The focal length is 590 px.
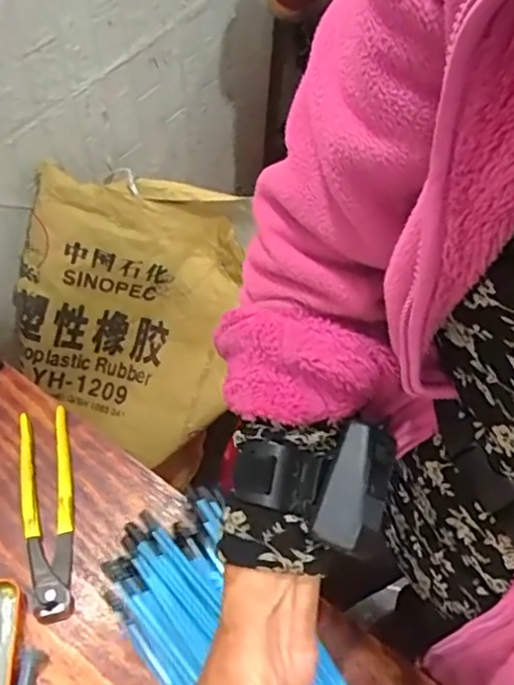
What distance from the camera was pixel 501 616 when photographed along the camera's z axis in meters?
0.340

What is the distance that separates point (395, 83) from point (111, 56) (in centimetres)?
115.0

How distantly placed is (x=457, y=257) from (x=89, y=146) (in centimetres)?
117.9

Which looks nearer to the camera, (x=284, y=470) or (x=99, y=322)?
(x=284, y=470)

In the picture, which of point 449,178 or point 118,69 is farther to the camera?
point 118,69

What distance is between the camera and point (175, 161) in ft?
5.263

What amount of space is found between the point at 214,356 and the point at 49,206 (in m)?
0.427

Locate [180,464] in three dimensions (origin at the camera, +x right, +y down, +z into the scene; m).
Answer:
(-0.180, 0.284, 1.369)

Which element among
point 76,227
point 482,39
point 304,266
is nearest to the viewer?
point 482,39

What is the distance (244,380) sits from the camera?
1.130 feet

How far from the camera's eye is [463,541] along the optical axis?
1.137ft

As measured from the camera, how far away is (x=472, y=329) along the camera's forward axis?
264mm

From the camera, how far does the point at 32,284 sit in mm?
1130

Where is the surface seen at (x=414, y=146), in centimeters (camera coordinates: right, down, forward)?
(6.5, -8.1, 24.5)

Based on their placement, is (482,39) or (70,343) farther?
(70,343)

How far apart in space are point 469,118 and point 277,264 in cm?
15.7

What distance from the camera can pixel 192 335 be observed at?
1203 millimetres

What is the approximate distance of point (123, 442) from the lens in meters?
1.185

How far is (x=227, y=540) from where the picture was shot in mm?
337

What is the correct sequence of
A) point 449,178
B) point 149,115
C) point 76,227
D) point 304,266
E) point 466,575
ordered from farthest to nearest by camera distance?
point 149,115
point 76,227
point 466,575
point 304,266
point 449,178

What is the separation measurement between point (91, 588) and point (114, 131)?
41.18 inches

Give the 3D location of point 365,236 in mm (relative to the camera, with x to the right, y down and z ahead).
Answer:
(54, -53, 295)

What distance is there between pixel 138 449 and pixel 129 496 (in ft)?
1.990
